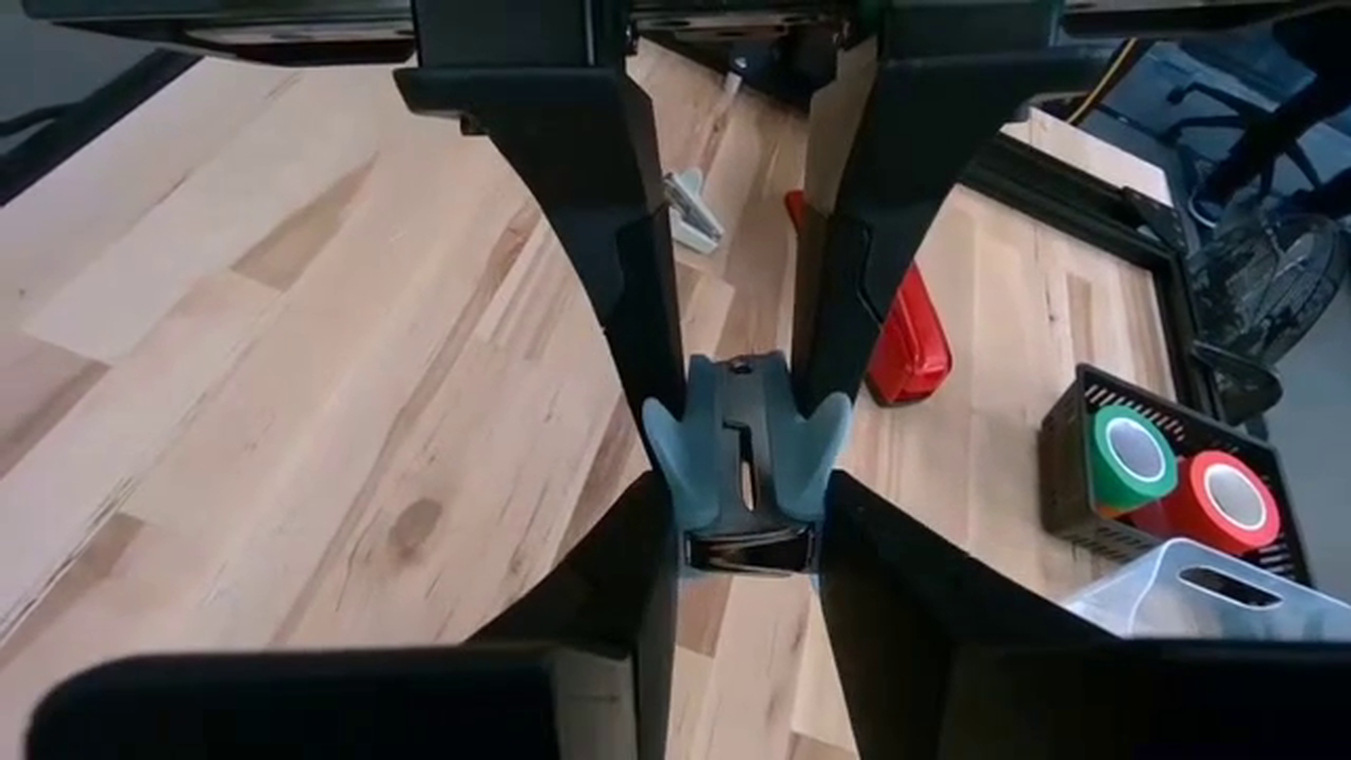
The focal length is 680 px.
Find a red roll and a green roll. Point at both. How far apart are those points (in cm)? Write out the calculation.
Red roll: at (1216, 509), depth ≈ 40.7 cm
Green roll: at (1132, 461), depth ≈ 40.9 cm
Difference in the image plane ≈ 5.9 cm
Depth difference = 40.9 − 40.7 = 0.2 cm
Straight-line distance = √(difference in the image plane² + depth difference²) = √(5.9² + 0.2²) = 5.9 cm
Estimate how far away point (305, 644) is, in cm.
27.8
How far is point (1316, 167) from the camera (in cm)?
271.0
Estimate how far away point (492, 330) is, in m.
0.38
